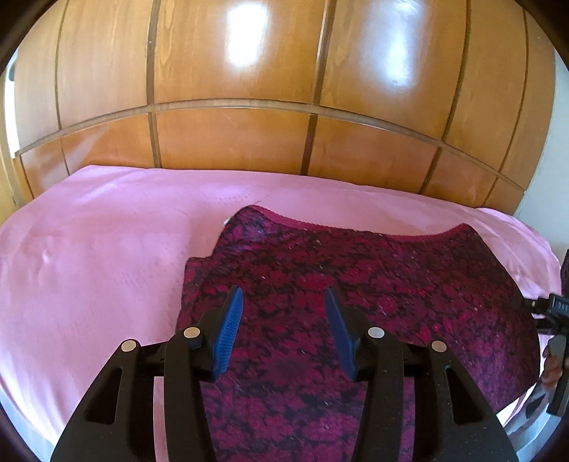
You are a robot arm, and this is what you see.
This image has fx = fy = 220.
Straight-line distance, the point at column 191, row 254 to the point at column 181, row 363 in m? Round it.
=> It's about 0.23m.
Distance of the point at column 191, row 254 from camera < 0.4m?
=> Yes.
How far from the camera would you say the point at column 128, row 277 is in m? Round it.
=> The depth is 0.22m.
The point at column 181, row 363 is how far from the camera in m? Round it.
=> The camera is 0.06m from the point at column 181, row 363.
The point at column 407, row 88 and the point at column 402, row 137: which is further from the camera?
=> I think the point at column 402, row 137.
